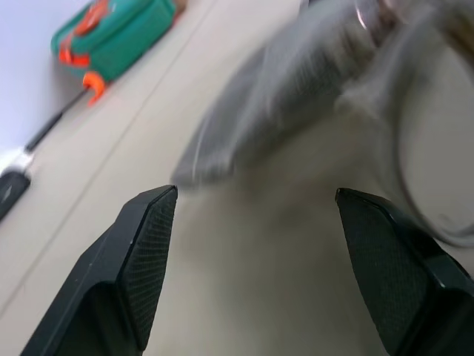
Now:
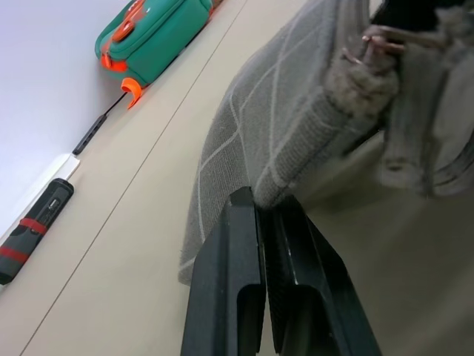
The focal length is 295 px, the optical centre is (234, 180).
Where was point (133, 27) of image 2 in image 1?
[98, 23]
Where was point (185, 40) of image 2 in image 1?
[150, 40]
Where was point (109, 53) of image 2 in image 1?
[70, 48]
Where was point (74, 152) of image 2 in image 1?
[27, 147]
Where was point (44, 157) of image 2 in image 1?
out of view
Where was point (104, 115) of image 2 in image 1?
[60, 112]
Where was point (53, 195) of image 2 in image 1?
[7, 186]
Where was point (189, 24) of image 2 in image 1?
[154, 26]
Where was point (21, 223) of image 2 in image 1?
out of view
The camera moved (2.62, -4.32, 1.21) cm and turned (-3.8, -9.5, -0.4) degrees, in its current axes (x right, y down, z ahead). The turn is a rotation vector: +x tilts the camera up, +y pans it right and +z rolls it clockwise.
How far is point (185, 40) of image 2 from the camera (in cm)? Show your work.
Same point in image 1: (150, 40)
Lens distortion: small
With the camera's turn undone = (150, 40) rotated by (3.8, 9.5, 0.4) degrees = (200, 20)
Shift in y = 20 − 40 = -20 px
Pixels from centre = 20 − 180 = -160 px
Depth = (focal length × move down − pixels from centre × move ahead) / shift = (295 × (-4.32) − (-160) × 1.21) / (-20) = (-1274.4 − (-193.6)) / (-20) = -1080.8 / (-20) = 54.0 cm
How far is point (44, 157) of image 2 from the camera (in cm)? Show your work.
Same point in image 1: out of view, so can't triangulate
Estimated depth ≈ 63.7 cm
